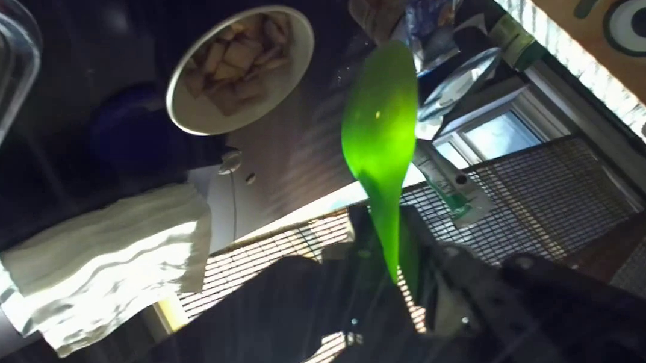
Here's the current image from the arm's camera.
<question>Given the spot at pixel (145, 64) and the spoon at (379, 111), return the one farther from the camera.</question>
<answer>the spot at pixel (145, 64)</answer>
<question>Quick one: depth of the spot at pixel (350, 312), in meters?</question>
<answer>about 0.110 m</answer>
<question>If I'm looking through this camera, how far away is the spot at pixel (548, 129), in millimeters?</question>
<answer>about 2051 mm</answer>
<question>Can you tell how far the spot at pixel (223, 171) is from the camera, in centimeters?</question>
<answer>about 48.2 cm</answer>
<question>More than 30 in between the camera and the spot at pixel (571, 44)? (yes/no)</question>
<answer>no</answer>
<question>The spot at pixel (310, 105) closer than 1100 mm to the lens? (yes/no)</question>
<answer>yes</answer>
